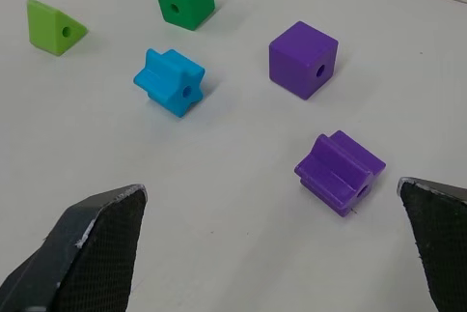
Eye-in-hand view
Input: If the picture were gradually cropped from its right side, which of the purple block near (x=302, y=55) or the blue block near (x=170, y=77) would survive longer?
Output: The blue block
Input: Splitting the picture with one vertical line so the purple block near (x=302, y=55) and the blue block near (x=170, y=77) land on different sides, which side gets the purple block near (x=302, y=55): left or right?
Output: Right
